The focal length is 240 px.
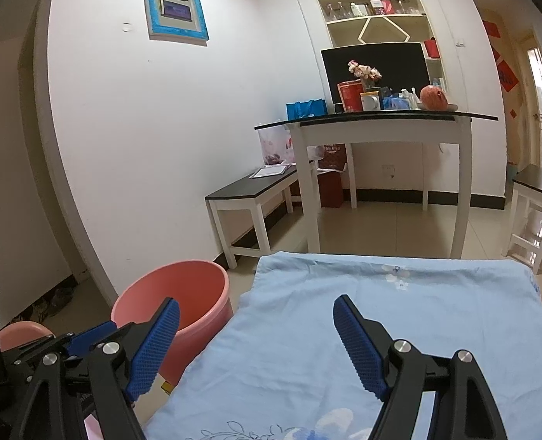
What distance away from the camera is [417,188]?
1.68 meters

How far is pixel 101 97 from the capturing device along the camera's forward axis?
666 millimetres

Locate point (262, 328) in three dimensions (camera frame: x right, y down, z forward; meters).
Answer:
(-0.011, 0.148, 0.305)

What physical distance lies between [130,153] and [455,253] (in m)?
1.32

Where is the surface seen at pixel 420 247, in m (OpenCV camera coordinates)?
(0.876, 0.143, 1.199)

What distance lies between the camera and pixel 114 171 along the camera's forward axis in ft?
2.51

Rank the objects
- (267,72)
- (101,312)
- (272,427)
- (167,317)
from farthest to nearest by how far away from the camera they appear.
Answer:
(267,72) → (101,312) → (272,427) → (167,317)

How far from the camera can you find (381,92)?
0.95m

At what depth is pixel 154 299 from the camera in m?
0.44

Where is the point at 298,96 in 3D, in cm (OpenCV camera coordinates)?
(23.8, -104.0, 182.2)

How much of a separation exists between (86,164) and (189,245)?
62.6 centimetres

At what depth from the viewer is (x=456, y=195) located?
1.51m

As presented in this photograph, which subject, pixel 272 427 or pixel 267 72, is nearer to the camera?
pixel 272 427

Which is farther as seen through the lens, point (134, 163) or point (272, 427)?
point (134, 163)

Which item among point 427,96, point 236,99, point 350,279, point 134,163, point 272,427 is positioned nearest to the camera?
point 272,427

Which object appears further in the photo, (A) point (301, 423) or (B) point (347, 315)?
(A) point (301, 423)

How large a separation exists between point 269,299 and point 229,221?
1068mm

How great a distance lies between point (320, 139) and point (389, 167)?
49.07 inches

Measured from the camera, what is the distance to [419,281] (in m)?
0.32

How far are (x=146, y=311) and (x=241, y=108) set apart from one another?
139.5cm

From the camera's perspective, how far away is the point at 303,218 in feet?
6.03

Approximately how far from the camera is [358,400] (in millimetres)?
182

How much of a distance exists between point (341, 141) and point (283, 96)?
4.516 ft
